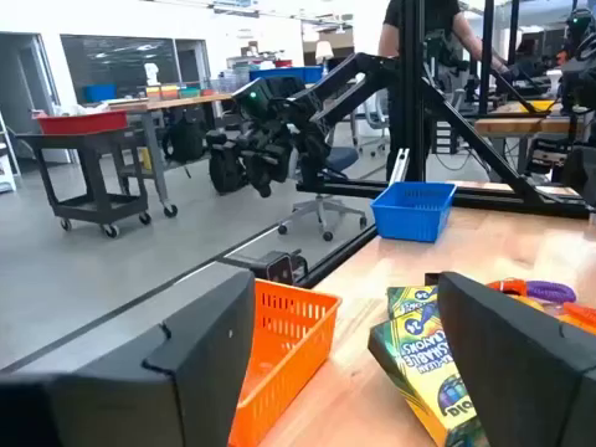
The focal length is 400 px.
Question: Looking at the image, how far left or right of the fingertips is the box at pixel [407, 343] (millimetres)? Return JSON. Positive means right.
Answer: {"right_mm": 64}

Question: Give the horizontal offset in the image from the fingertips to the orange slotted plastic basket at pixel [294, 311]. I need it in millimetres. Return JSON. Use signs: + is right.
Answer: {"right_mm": -30}

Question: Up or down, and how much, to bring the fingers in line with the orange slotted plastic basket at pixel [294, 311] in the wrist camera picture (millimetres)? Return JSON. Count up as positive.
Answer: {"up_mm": -167}

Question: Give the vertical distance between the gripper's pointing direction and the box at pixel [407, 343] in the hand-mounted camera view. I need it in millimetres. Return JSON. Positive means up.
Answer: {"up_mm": -149}

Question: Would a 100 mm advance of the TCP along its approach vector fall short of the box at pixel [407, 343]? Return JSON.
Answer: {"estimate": true}

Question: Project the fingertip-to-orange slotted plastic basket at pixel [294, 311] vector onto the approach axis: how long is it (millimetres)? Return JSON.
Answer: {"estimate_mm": 245}

